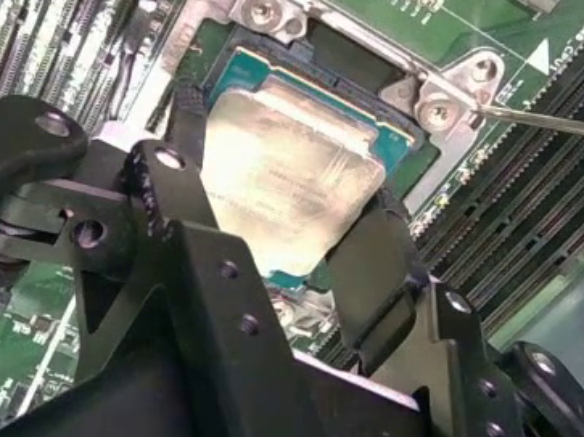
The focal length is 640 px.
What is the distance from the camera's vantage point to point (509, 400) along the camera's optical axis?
96 millimetres

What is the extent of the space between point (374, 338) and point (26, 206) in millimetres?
68

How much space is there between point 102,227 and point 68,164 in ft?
0.04

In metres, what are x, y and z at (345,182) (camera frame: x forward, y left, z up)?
(0.144, -0.012, 0.008)

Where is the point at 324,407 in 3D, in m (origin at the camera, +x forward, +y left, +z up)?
(0.082, -0.004, -0.024)

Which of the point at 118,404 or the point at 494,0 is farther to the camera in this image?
the point at 494,0

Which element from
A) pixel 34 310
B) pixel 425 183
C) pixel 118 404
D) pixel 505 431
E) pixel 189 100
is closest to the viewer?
pixel 118 404

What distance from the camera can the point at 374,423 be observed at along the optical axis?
0.09m

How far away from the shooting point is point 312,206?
147mm

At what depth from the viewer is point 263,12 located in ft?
0.44

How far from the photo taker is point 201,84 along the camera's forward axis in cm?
14.4

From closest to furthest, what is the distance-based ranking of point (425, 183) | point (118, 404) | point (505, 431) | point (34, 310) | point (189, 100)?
1. point (118, 404)
2. point (505, 431)
3. point (189, 100)
4. point (425, 183)
5. point (34, 310)

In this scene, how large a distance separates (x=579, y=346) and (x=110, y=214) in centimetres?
13.3

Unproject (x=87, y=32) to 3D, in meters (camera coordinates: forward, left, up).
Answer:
(0.138, 0.045, 0.041)

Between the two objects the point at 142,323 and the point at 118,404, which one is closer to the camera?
the point at 118,404

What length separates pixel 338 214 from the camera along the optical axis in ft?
0.48

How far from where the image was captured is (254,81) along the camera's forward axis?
0.14 metres

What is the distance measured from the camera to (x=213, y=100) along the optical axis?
0.459 feet

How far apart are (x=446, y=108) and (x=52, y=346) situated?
133 mm

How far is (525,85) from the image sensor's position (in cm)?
15.1

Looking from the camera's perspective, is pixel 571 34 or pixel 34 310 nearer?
pixel 571 34
